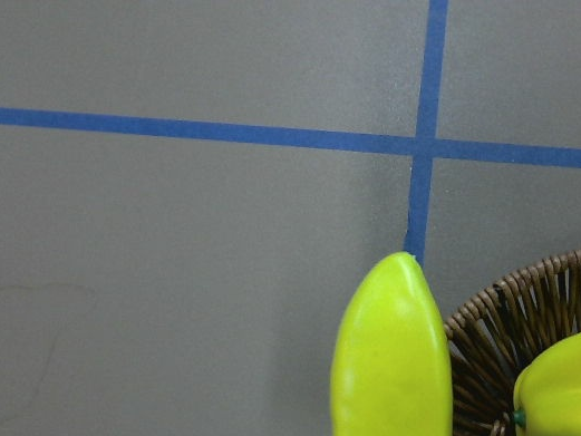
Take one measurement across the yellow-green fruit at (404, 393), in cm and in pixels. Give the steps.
Physical size ≈ 3.2 cm
Edge pixels: (331, 394), (450, 393)
Size in pixels = √((450 - 331)² + (394 - 393)²) = 119 px
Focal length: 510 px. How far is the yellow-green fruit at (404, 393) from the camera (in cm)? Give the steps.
Depth = focal length · physical size / size in pixels = 510 · 3.2 / 119 = 13.7 cm
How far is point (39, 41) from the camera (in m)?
0.30
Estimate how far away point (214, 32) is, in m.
0.29
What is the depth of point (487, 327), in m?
0.21
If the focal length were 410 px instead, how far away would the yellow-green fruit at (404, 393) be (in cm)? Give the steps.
Depth = focal length · physical size / size in pixels = 410 · 3.2 / 119 = 11.0 cm
